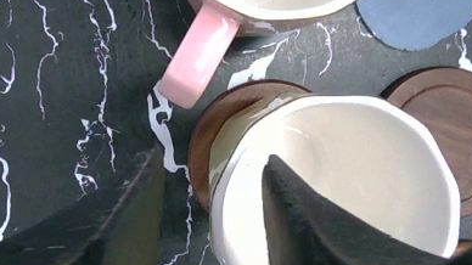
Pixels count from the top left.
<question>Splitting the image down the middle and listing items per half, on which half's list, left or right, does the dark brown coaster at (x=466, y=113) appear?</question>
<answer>right</answer>
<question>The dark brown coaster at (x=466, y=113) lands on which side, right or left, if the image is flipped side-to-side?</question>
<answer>left</answer>
